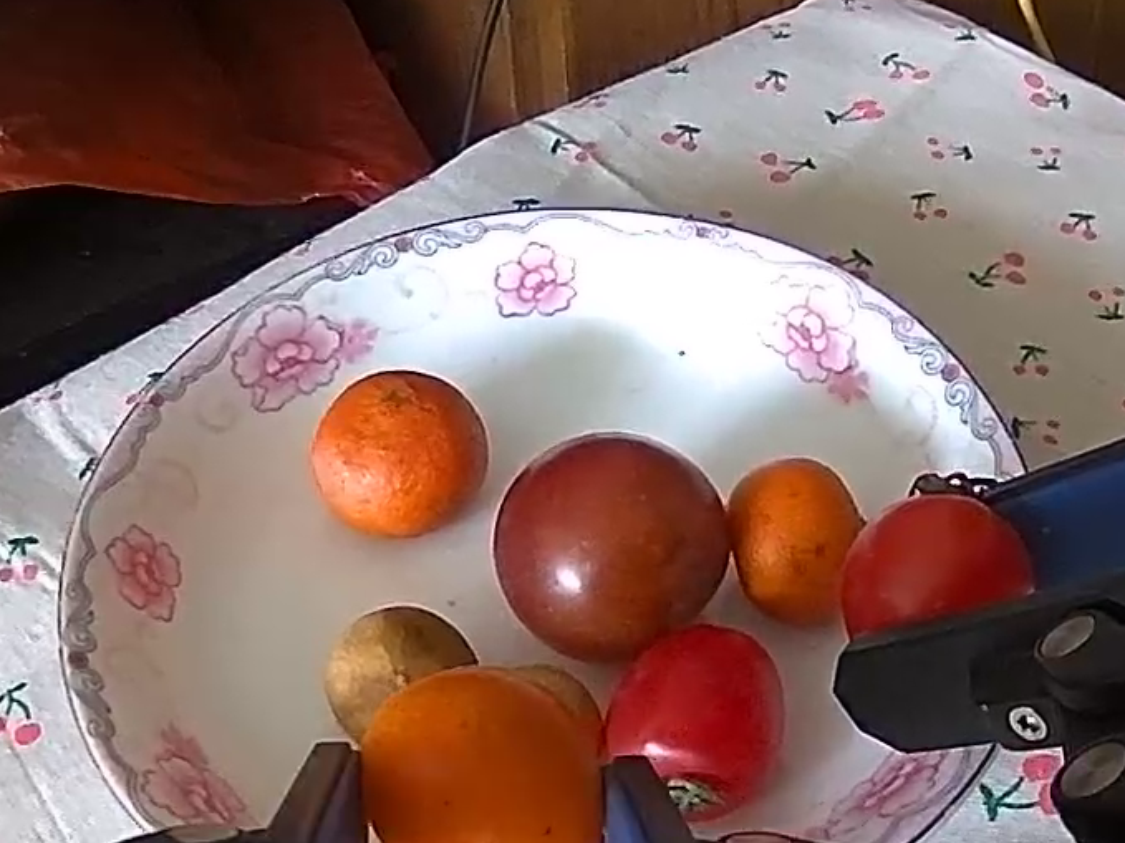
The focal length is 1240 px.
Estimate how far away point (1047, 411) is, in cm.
26.6
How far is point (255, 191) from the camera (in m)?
0.373
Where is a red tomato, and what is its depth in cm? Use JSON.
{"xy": [693, 706], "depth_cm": 19.2}
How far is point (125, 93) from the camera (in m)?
0.358
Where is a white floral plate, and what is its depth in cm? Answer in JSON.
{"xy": [214, 580], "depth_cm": 24.3}
